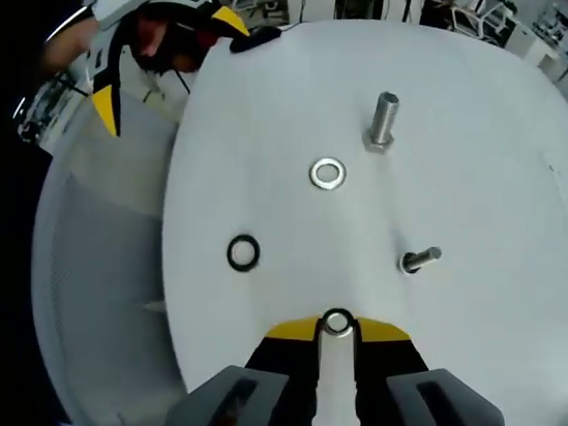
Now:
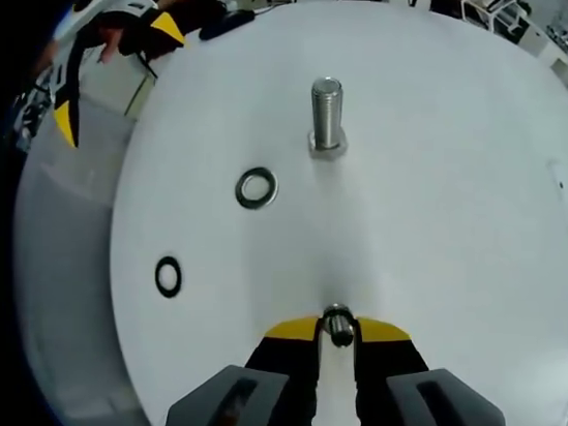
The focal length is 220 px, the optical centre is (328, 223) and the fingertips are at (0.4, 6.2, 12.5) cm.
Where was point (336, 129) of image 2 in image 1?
[388, 129]
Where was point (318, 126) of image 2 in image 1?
[375, 125]
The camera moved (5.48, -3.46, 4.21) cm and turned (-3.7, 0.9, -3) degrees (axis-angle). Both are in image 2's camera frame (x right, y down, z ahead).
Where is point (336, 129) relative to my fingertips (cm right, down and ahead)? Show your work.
In image 1: (388, 129)
Lens distortion: too large to triangulate
Depth by eye: about 14.7 cm
Right of the camera: about 0.6 cm
Down from the camera: about -6.7 cm
Offset = (right, down, depth) - fingertips = (0.6, -6.7, 14.7) - (0.4, 6.2, 12.5) = (0.2, -12.9, 2.2) cm
Between the fingers? no
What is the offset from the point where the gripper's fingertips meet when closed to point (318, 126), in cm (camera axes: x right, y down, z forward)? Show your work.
In image 1: (375, 125)
Lens distortion: too large to triangulate
Depth by eye: about 14.5 cm
Right of the camera: about -0.7 cm
Down from the camera: about -6.9 cm
Offset = (right, down, depth) - fingertips = (-0.7, -6.9, 14.5) - (0.4, 6.2, 12.5) = (-1.1, -13.1, 2.0) cm
Between the fingers? no
